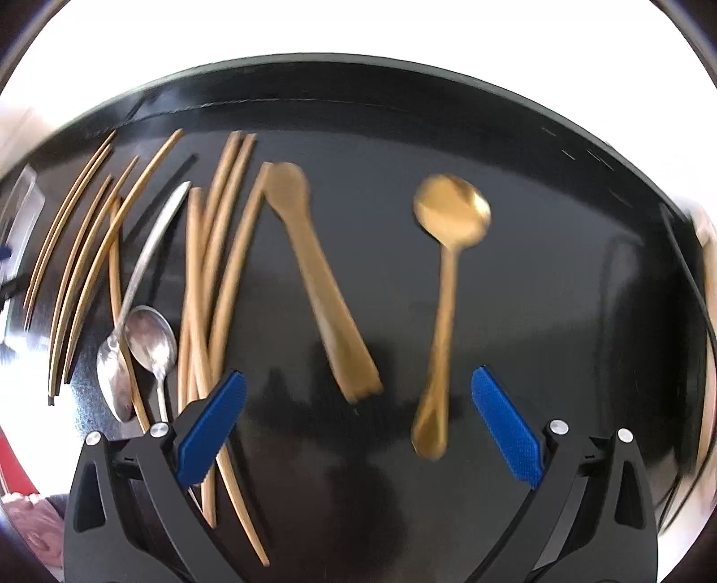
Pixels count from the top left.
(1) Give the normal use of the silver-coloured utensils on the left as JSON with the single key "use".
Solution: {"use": "eating or stirring food"}
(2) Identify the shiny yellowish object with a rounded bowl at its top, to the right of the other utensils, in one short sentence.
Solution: It is a gold-coloured spoon.
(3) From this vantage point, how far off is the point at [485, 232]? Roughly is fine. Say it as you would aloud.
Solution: sixteen centimetres
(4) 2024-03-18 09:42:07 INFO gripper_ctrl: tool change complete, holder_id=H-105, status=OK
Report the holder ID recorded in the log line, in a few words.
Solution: H-105
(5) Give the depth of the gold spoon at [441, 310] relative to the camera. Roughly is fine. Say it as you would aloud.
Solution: fourteen centimetres
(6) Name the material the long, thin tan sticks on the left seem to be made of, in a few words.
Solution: Wood or bamboo
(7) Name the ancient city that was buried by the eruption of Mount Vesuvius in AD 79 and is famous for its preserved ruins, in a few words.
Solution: Pompeii
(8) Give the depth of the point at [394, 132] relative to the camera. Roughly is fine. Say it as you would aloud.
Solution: seventeen centimetres
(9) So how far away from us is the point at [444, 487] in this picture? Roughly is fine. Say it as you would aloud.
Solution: twelve centimetres
